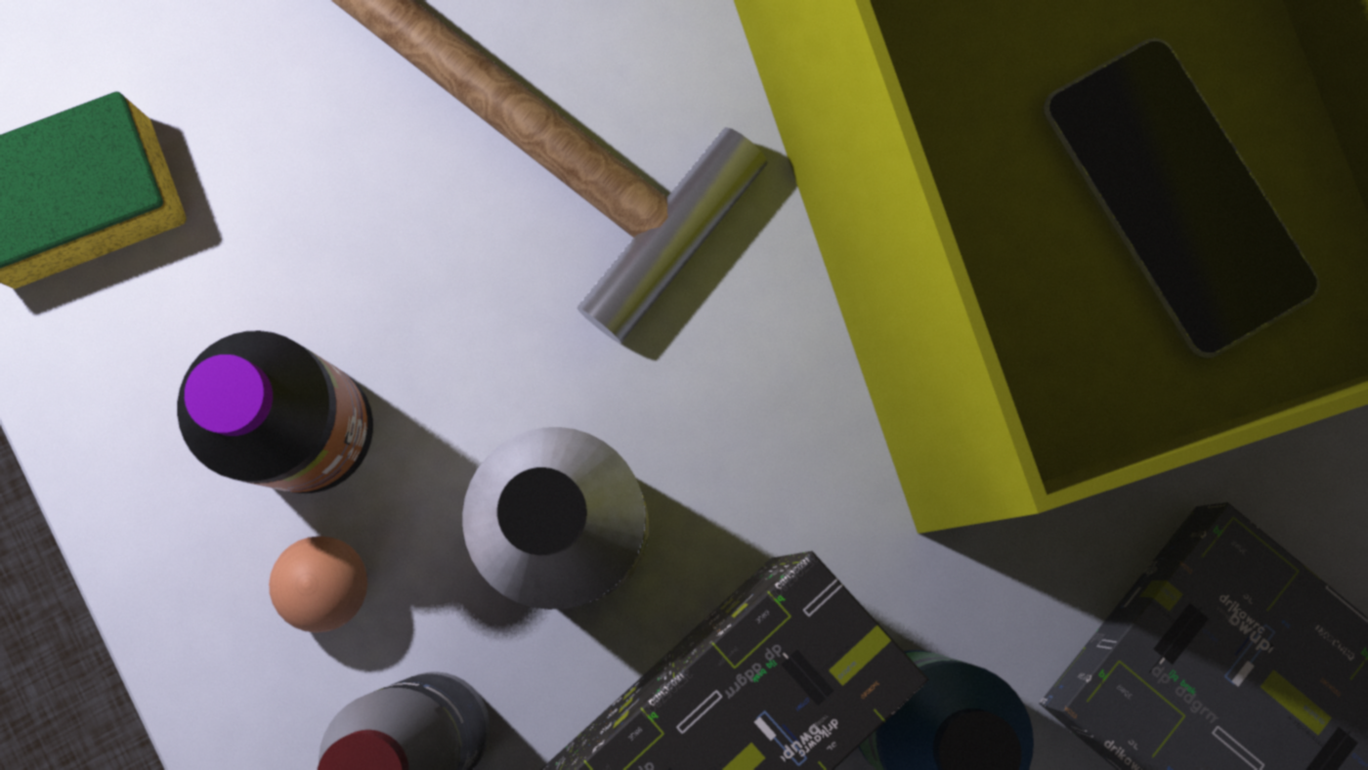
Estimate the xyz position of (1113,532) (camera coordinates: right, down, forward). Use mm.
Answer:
(200, 69, 670)

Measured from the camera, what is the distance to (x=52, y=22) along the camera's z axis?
69.7 cm

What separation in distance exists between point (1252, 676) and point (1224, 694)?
0.014m

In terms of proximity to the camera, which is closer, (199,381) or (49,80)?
(199,381)

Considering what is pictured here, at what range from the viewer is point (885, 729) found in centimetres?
56.1

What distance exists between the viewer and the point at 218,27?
2.287 feet

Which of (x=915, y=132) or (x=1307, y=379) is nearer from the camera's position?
(x=915, y=132)

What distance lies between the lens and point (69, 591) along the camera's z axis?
1.498 meters

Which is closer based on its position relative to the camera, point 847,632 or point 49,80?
point 847,632

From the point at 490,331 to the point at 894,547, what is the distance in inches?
8.47

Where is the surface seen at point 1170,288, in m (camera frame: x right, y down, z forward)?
(0.228, -0.045, 0.674)

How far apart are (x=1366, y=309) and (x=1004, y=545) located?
0.207m

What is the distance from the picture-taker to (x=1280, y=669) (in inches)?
24.51

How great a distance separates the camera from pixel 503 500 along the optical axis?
48.8 cm

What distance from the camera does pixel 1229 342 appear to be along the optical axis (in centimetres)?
67.1

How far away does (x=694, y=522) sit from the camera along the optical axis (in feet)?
2.192

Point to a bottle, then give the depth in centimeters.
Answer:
(555, 519), 48.7 centimeters

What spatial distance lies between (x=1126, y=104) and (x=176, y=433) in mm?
475

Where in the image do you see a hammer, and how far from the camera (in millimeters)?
(579, 162), 664 millimeters
